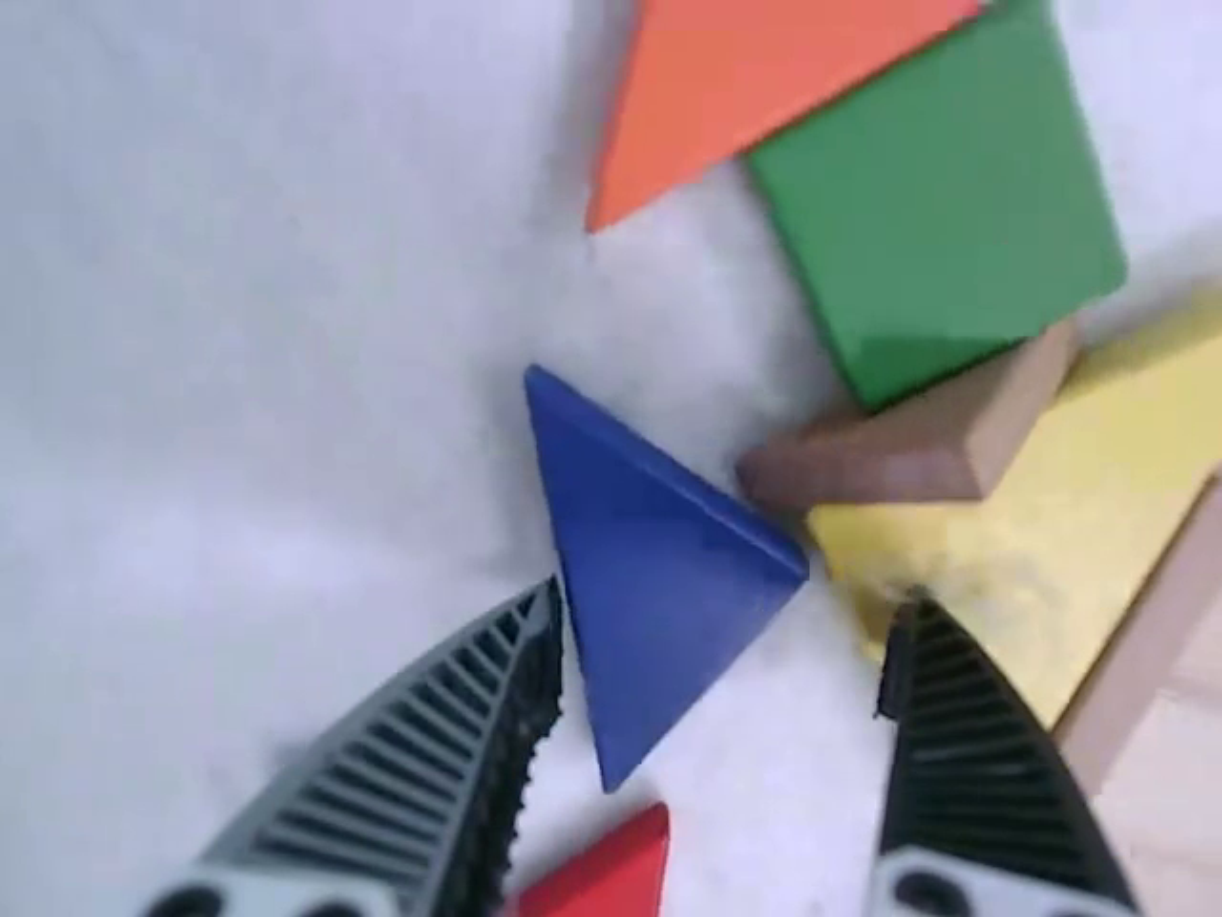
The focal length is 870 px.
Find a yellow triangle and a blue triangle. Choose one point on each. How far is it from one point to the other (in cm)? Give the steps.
Yellow triangle: pixel (1053, 543), depth ≈ 10.9 cm
Blue triangle: pixel (657, 564), depth ≈ 11.2 cm
Gap in the image plane ≈ 4.9 cm
Depth gap = 11.2 − 10.9 = 0.3 cm
Distance = √(gap in the image plane² + depth gap²) = √(4.9² + 0.3²) = 4.9 cm
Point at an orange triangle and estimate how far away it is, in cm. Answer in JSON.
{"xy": [764, 75], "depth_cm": 8.7}
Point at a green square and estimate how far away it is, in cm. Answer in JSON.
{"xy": [934, 209], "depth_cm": 9.4}
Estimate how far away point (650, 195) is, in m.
0.092
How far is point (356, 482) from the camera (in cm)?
11.6
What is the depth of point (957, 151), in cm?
9.2
